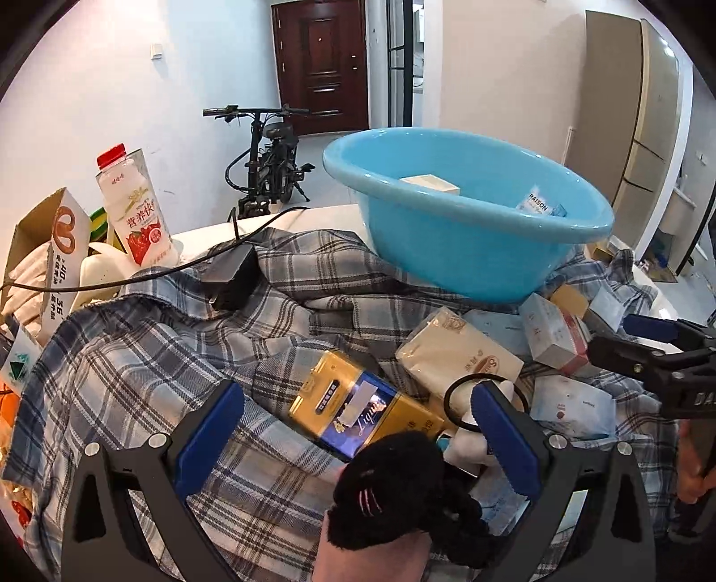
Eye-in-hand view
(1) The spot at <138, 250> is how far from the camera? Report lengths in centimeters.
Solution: 25.9 cm
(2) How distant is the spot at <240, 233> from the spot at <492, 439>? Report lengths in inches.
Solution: 15.2 in
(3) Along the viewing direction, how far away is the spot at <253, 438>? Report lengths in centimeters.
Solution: 14.0 cm
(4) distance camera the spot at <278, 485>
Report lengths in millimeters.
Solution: 143 mm
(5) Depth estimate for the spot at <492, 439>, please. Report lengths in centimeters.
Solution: 8.3 cm
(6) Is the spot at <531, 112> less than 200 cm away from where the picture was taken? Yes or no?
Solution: yes
